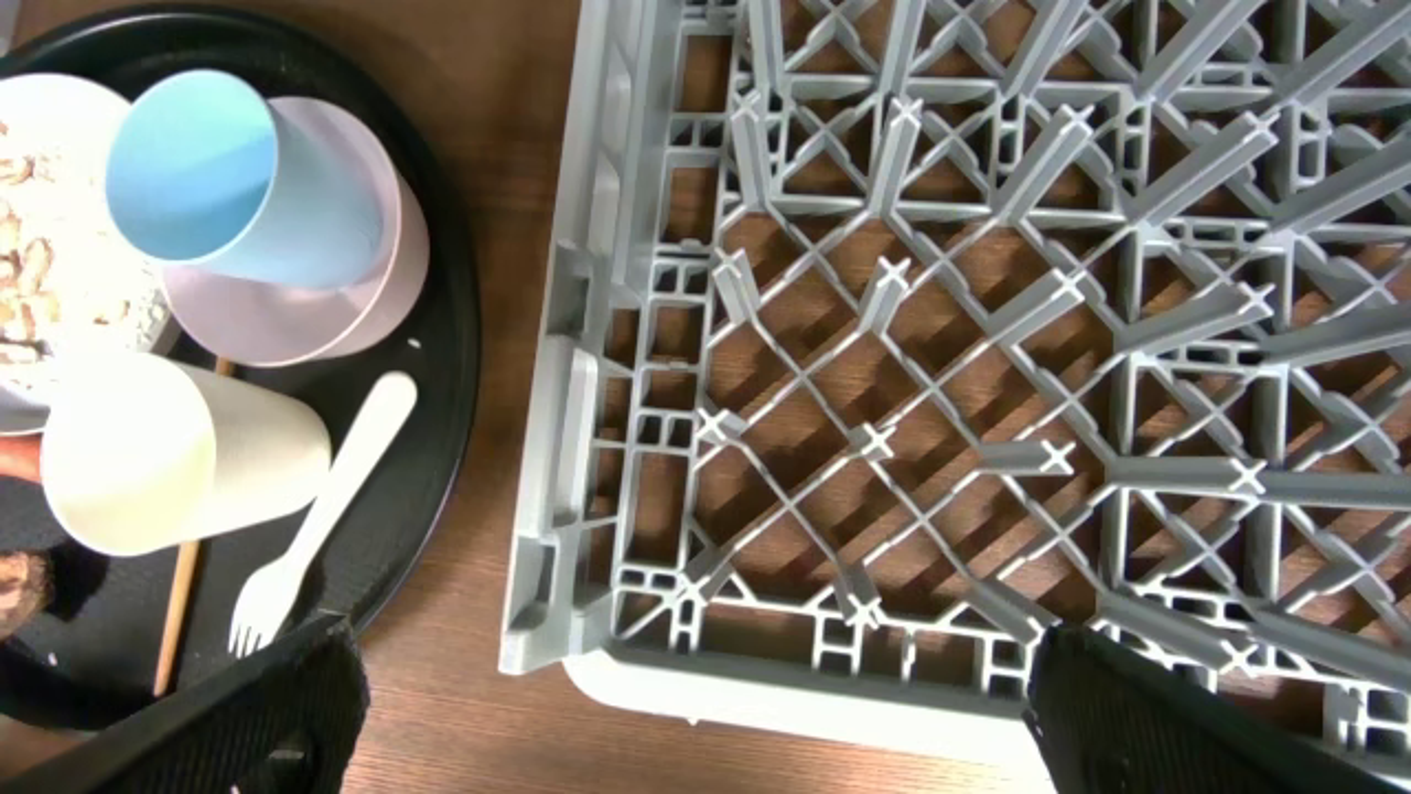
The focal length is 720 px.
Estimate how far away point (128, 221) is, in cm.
27.7
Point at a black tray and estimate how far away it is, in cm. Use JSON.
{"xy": [80, 687], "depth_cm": 35.7}
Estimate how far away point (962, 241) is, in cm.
30.5
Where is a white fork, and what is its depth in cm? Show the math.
Position in the image: (272, 585)
Opposite edges: (234, 653), (402, 373)
Apparent size = sqrt((402 - 234)**2 + (653 - 373)**2) = 327 px
Actual size ~ 15.9 cm
Depth = focal length * actual size / apparent size = 720 * 15.9 / 327 = 35.0 cm
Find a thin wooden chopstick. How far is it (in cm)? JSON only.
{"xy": [184, 583], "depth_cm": 35.1}
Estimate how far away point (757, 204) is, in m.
0.318
